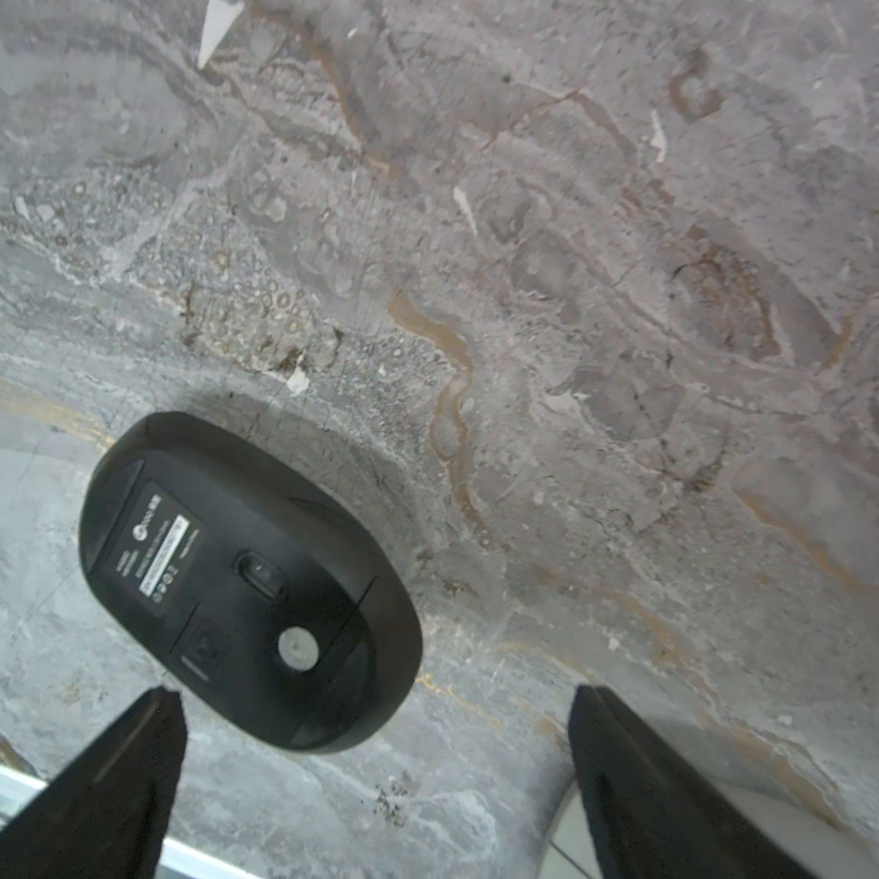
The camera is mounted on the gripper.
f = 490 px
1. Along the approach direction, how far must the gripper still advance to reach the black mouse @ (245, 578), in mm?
Still 29 mm.
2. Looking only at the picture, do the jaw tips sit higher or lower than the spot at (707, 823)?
In the picture, the jaw tips appear higher than the spot at (707, 823).
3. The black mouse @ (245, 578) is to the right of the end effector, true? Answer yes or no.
no
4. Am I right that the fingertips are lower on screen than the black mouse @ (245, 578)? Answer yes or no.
Yes.
